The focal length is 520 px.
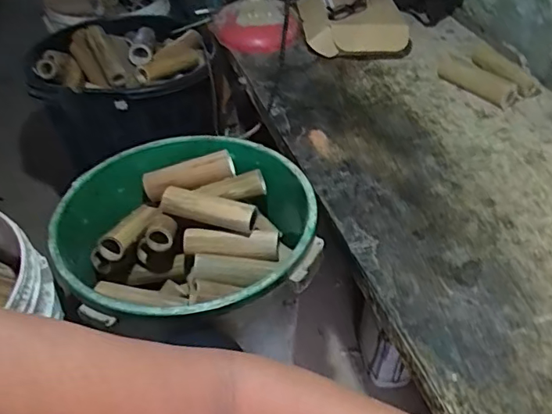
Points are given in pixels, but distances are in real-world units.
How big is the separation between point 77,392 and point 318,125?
88.3 centimetres

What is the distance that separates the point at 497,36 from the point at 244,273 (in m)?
1.008

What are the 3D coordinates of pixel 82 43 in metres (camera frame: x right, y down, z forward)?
(-0.487, -0.412, 1.318)

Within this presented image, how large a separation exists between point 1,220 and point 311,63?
0.809 meters

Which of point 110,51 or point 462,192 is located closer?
point 462,192

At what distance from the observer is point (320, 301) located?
4.899 ft

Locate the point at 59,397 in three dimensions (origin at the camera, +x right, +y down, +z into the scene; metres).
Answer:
(-0.117, 0.102, 0.282)

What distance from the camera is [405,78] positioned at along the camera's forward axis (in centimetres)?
128.0

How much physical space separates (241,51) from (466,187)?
746 mm

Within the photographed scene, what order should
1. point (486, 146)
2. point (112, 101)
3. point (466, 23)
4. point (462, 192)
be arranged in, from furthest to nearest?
point (466, 23) > point (112, 101) > point (486, 146) > point (462, 192)

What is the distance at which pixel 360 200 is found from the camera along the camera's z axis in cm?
93.0

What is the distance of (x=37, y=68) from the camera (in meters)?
1.321

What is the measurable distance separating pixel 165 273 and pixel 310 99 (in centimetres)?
50.4

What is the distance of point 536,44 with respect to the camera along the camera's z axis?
1.332 metres

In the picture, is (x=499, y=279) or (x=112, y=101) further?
(x=112, y=101)

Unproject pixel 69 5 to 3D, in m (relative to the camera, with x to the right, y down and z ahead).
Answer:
(-0.631, -0.614, 1.597)

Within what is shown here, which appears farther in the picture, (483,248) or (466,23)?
(466,23)

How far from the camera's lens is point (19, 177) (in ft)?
6.113

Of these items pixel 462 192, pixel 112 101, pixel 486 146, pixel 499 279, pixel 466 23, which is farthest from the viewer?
pixel 466 23

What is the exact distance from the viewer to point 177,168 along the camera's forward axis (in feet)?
3.441

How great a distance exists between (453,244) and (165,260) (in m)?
0.542

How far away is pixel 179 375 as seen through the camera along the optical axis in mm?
351

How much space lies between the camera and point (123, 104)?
1.247m
